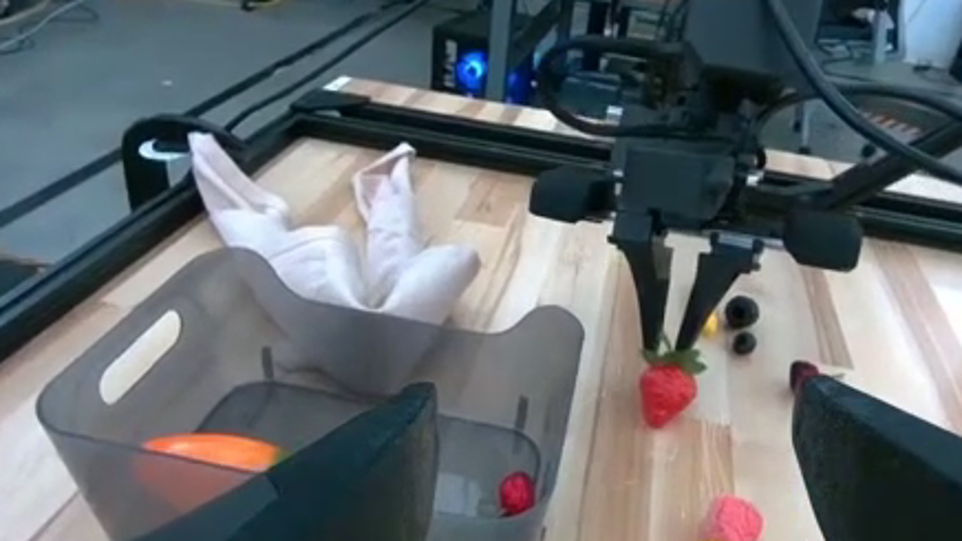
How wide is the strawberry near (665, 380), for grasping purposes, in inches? The strawberry near (665, 380): about 1.2 in.
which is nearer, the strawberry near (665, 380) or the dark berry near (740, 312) The nearer one is the strawberry.
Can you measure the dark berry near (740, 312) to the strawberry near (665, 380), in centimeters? About 11.8 cm apart.
